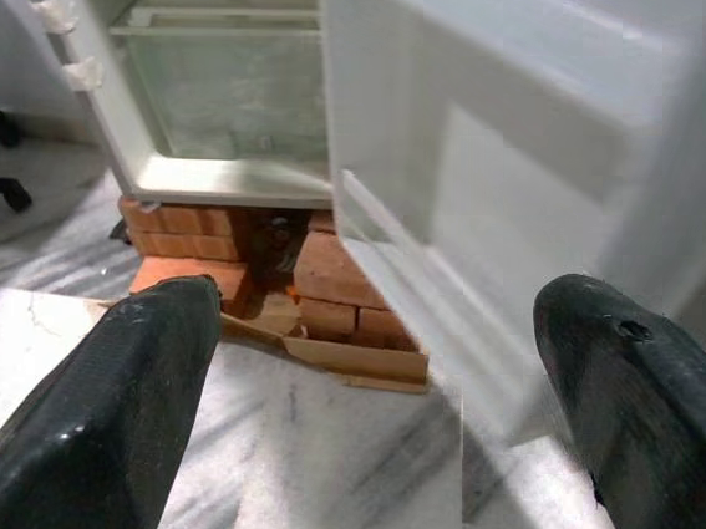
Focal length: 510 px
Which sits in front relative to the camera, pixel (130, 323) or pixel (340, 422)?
pixel (130, 323)
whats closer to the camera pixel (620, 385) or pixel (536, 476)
pixel (620, 385)
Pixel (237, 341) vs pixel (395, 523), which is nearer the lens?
pixel (395, 523)
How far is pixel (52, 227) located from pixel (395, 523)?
roughly 948 mm
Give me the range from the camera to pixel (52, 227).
roughly 1105 mm
